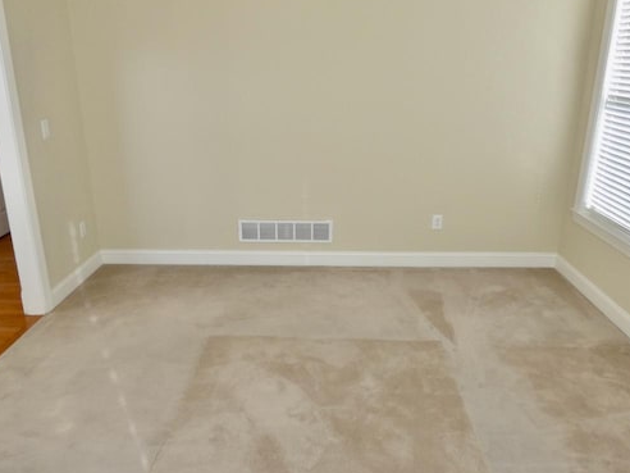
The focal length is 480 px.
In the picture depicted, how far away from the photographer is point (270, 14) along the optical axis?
11.7 feet

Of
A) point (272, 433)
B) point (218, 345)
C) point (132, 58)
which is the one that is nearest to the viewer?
point (272, 433)

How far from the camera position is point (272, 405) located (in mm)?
2485

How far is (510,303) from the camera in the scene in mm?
3541

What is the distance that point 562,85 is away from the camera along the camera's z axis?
12.0 feet

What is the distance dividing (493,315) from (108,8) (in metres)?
3.66

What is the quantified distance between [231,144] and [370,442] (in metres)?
2.55

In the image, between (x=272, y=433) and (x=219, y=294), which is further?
(x=219, y=294)

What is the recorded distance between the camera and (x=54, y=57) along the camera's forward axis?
135 inches

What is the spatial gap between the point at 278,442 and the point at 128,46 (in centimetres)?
309

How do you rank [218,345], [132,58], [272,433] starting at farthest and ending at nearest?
1. [132,58]
2. [218,345]
3. [272,433]

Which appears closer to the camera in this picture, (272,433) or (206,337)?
(272,433)

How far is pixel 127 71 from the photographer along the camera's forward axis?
3.73 metres

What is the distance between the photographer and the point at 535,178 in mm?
3909

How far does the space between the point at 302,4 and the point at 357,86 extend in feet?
2.43

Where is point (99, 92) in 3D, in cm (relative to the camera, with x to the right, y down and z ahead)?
(-173, -115, 379)

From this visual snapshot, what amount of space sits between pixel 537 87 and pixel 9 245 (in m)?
4.98

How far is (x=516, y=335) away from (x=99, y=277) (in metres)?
3.24

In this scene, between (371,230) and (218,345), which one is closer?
(218,345)

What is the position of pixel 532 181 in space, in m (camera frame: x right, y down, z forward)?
(1.81, -0.46, 3.92)

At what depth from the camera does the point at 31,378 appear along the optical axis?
2.71 meters

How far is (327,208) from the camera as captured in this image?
13.3ft

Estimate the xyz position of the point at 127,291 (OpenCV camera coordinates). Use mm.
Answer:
(-1457, 424, 3744)
